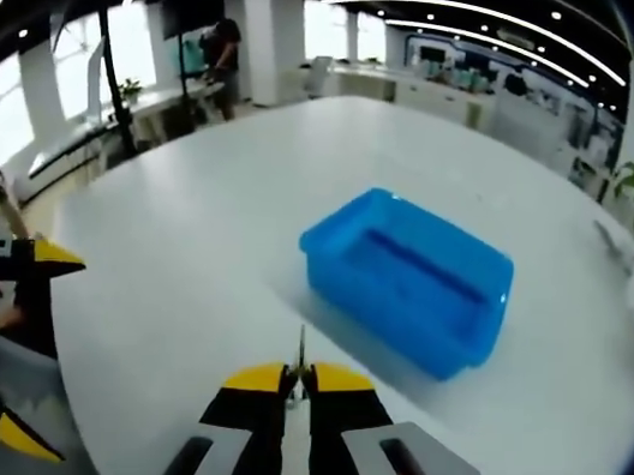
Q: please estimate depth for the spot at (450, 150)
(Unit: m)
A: Roughly 0.534 m
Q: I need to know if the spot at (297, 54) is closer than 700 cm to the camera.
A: Yes
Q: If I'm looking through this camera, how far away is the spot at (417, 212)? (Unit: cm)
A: Roughly 24.2 cm
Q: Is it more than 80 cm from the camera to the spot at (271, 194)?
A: No
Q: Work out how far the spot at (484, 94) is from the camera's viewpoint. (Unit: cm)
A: Roughly 349.4 cm
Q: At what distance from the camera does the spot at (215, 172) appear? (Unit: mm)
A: Roughly 411 mm
